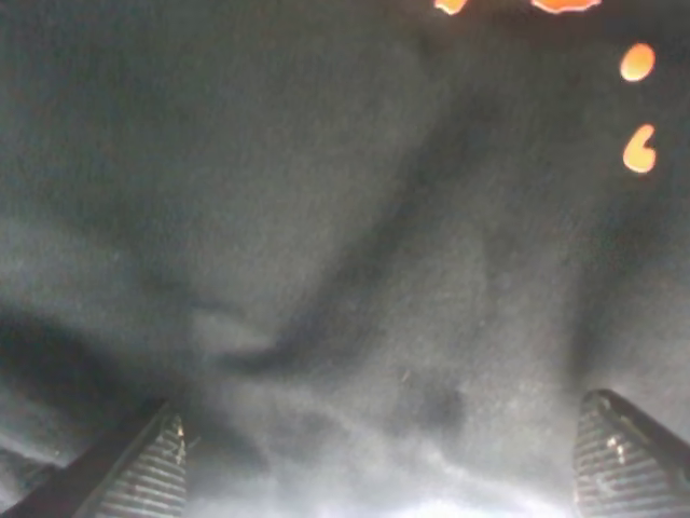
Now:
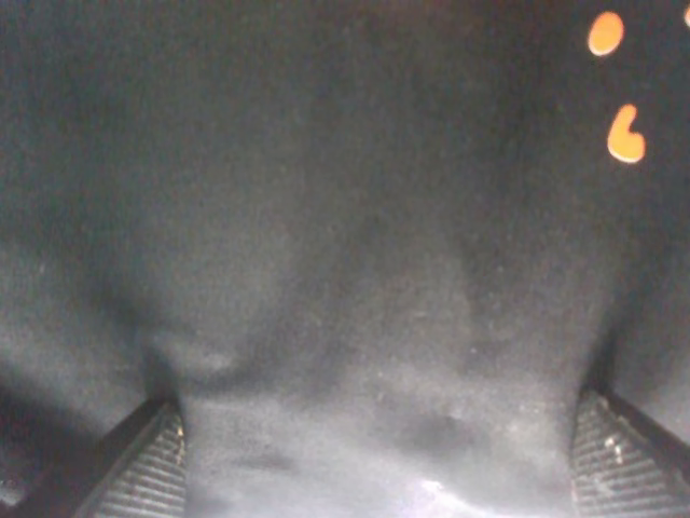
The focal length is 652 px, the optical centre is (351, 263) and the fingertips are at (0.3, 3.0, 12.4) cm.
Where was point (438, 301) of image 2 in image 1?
[460, 281]
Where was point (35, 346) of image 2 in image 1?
[107, 325]
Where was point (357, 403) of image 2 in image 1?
[383, 383]
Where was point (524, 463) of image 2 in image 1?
[521, 438]
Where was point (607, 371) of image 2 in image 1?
[602, 358]
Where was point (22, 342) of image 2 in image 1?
[95, 321]
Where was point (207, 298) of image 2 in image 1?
[258, 285]
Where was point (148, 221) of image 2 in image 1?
[210, 216]
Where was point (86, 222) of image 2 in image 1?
[157, 216]
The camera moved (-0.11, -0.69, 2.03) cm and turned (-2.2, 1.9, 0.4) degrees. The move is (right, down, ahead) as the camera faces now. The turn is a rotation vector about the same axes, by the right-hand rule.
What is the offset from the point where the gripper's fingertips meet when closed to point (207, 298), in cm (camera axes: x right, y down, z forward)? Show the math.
In image 1: (258, 285)
Lens distortion: small
Corrected for the turn = (258, 285) rotated by (2.2, -1.9, -0.4) degrees = (236, 261)
Shift in y = 261 - 298 = -37 px
Pixels from centre = 261 - 263 = -2 px
Depth = (focal length * move down - pixels from centre * move ahead) / shift = (652 * (-0.69) - (-2) * 2.03) / (-37) = (-449.88 - (-4.06)) / (-37) = -445.82 / (-37) = 12.0 cm
Right of the camera = (x - centre x) * depth / focal length = (207 - 351) * 12.0 / 652 = -2.7 cm
Down from the camera = (y - centre y) * depth / focal length = (298 - 263) * 12.0 / 652 = 0.6 cm
Offset = (right, down, depth) - fingertips = (-2.7, 0.6, 12.0) - (0.3, 3.0, 12.4) = (-3.0, -2.4, -0.4) cm
Would closing now pinch that exact spot? no
